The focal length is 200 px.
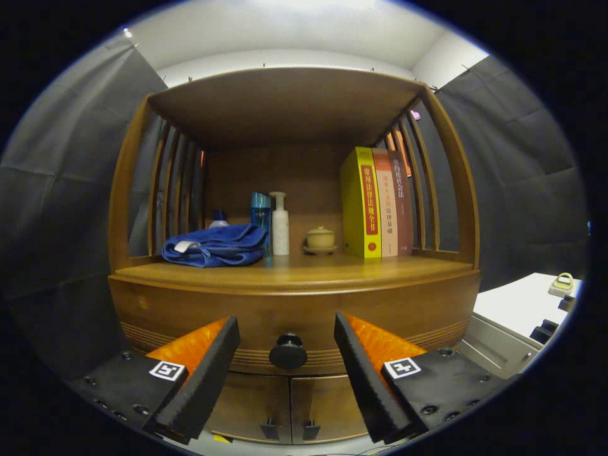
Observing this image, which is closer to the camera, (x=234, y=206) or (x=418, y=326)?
(x=418, y=326)

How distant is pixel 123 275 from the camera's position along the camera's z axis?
22.0cm

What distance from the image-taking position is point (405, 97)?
337 millimetres

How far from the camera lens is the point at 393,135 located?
0.482 meters

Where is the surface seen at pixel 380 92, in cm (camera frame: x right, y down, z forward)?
(18.3, -35.2, 33.7)

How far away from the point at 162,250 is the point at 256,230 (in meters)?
0.221

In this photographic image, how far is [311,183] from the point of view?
0.632 metres

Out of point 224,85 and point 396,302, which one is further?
point 224,85

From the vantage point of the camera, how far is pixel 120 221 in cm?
24.9

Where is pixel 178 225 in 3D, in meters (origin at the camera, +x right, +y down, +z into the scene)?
(-0.322, -0.008, 0.454)

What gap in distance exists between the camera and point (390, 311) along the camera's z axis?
0.740 ft

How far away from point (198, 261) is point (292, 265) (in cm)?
18.0

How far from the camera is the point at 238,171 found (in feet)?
2.065

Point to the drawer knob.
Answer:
(288,352)

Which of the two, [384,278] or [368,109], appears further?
[368,109]

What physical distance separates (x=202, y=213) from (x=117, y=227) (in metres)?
0.360

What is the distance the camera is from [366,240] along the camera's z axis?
0.437 m

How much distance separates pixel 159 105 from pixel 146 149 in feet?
2.291
